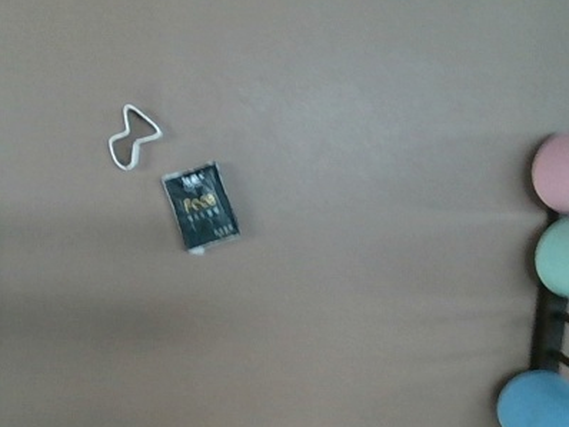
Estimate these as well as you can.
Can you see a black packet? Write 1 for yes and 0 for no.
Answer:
1
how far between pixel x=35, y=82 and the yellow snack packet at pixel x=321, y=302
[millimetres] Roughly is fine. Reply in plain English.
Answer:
I can't see the yellow snack packet here.
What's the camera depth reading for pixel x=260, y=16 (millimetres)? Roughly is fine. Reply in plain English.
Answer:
From the look of it, pixel x=260, y=16 is 531 mm from the camera.
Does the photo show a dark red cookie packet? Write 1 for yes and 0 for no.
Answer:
0
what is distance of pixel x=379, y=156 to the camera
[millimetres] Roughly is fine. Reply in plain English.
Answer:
From the viewpoint of this photo, pixel x=379, y=156 is 548 mm away.
